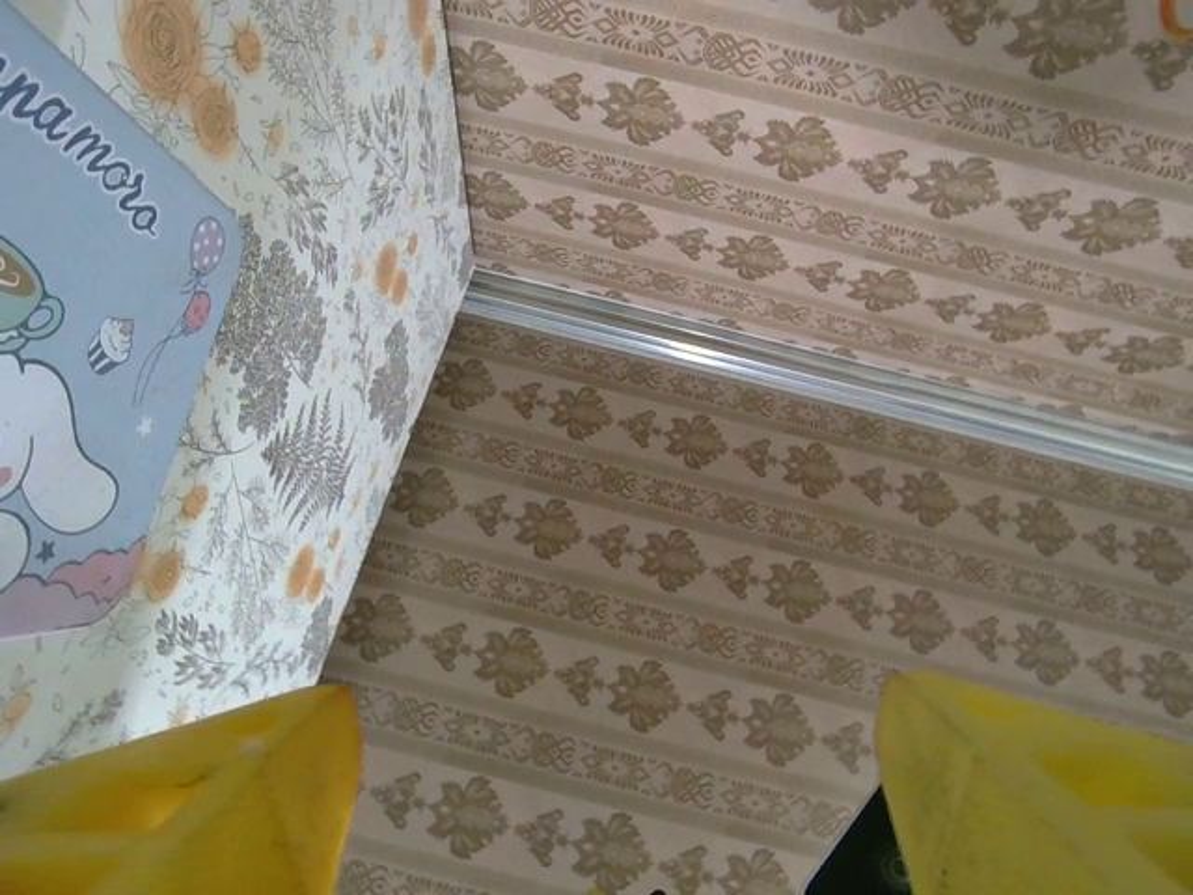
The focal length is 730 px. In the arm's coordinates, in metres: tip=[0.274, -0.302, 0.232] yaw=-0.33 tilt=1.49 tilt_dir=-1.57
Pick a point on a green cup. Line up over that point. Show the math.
Green cup: at (30, 312)
Going straight down, the gripper lands: left of the picture
Offset right in the picture ≈ 0.027 m
Offset up in the picture ≈ -0.069 m
Picture right, in the arm's axes = (cos(yaw), sin(yaw)) = (cos(-0.33), sin(-0.33)) = (0.946, -0.324)
Picture up, in the arm's axes = (-sin(yaw), cos(yaw)) = (0.324, 0.946)
Move = offset right · picture right + offset up · picture up = 0.027 · (0.946, -0.324) + (-0.069) · (0.324, 0.946) = (0.003, -0.074) m
Target = tip + move = (0.274, -0.302) + (0.003, -0.074) = (0.277, -0.376) m
Distance to move = √(0.003² + (-0.074)²) = 0.074 m
Lined up before the move (within 0.02 m)? 0.074 ≥ 0.02, so no
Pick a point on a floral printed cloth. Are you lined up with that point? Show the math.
Floral printed cloth: at (308, 110)
Going straight down, the gripper lands: left of the picture
Offset right in the picture ≈ 0.141 m
Offset up in the picture ≈ -0.319 m
Picture right, in the arm's axes = (cos(yaw), sin(yaw)) = (cos(-0.33), sin(-0.33)) = (0.946, -0.324)
Picture up, in the arm's axes = (-sin(yaw), cos(yaw)) = (0.324, 0.946)
Move = offset right · picture right + offset up · picture up = 0.141 · (0.946, -0.324) + (-0.319) · (0.324, 0.946) = (0.030, -0.347) m
Target = tip + move = (0.274, -0.302) + (0.030, -0.347) = (0.304, -0.649) m
Distance to move = √(0.030² + (-0.347)²) = 0.348 m
Lined up (within 0.02 m)? 0.348 ≥ 0.02, so no
